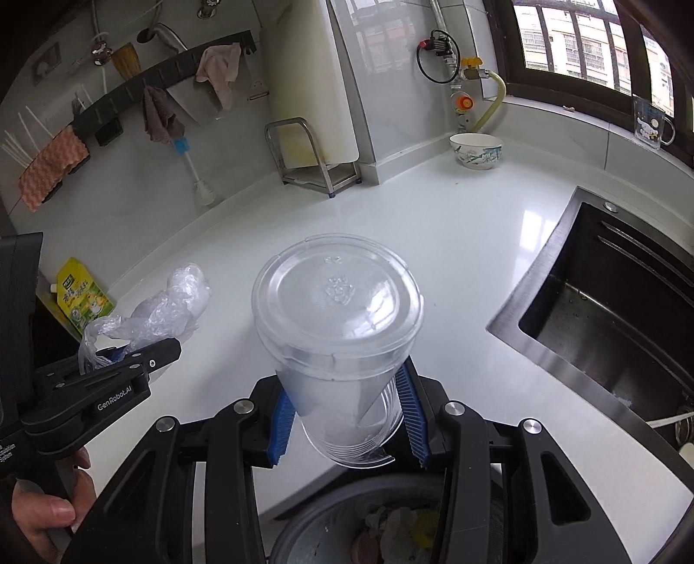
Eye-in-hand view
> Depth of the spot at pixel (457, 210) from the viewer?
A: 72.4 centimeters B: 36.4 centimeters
B
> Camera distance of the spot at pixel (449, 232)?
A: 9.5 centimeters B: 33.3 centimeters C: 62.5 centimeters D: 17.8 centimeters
B
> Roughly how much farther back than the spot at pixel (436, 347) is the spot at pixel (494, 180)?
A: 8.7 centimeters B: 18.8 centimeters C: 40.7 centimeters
B
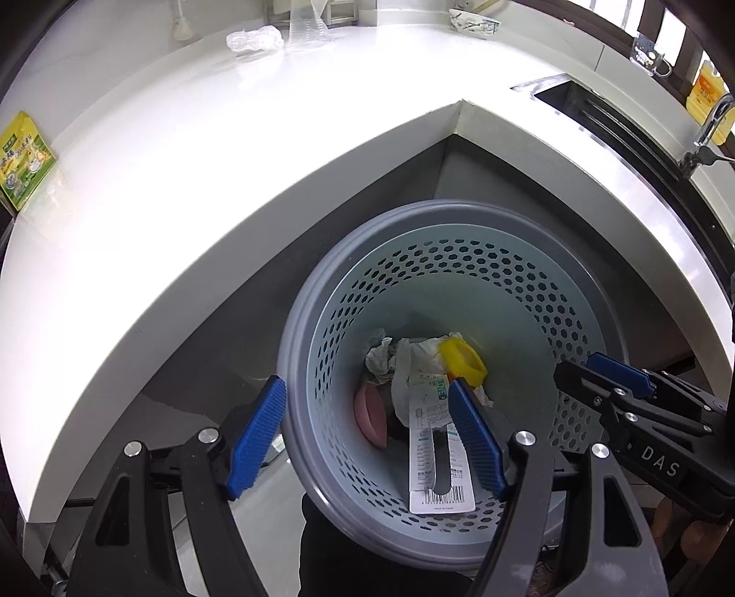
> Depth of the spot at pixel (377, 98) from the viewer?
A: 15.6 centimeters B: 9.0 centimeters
A
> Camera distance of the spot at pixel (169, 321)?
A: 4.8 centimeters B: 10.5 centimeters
B
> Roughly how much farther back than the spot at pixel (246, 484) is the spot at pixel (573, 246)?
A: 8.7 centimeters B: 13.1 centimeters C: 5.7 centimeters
B
